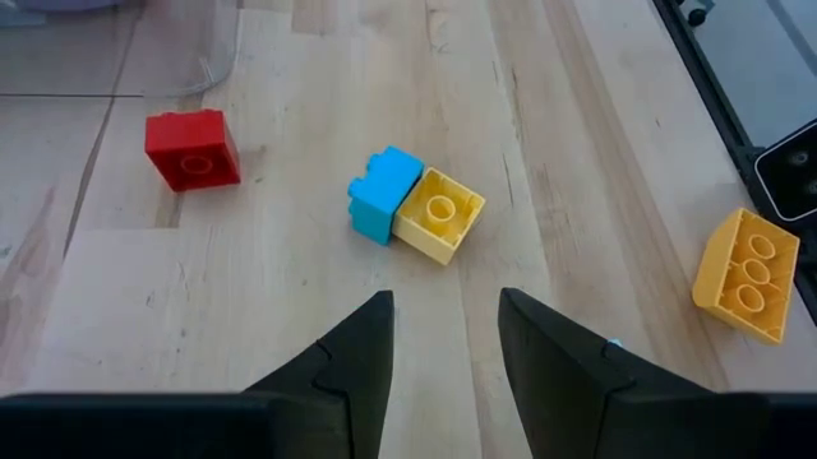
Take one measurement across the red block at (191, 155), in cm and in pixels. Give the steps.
Real size ≈ 3.6 cm
Opposite edges: (185, 112), (196, 189)
Size in pixels = √((196 - 185)² + (189 - 112)²) = 78 px
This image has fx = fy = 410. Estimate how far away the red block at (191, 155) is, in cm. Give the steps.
Depth = focal length × real size / size in pixels = 410 × 3.6 / 78 = 18.9 cm
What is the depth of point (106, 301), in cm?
17.1
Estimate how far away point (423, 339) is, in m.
0.183
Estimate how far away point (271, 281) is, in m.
0.185
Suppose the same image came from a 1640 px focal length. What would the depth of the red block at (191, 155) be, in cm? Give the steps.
Depth = focal length × real size / size in pixels = 1640 × 3.6 / 78 = 75.7 cm
